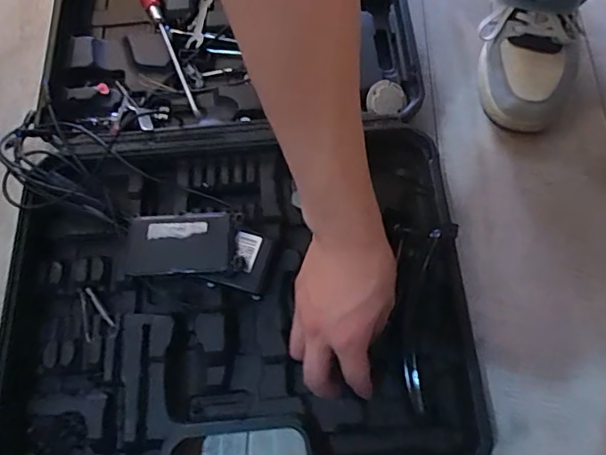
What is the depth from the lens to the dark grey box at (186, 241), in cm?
48.2
